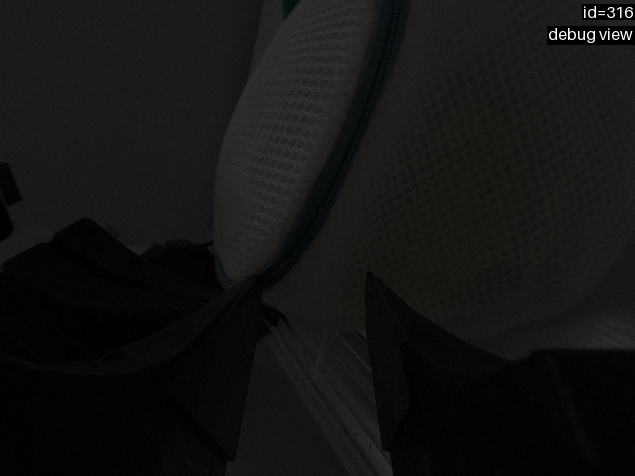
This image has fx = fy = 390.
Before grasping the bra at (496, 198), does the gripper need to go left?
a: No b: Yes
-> a
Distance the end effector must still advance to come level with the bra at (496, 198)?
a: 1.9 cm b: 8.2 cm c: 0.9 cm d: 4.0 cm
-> a
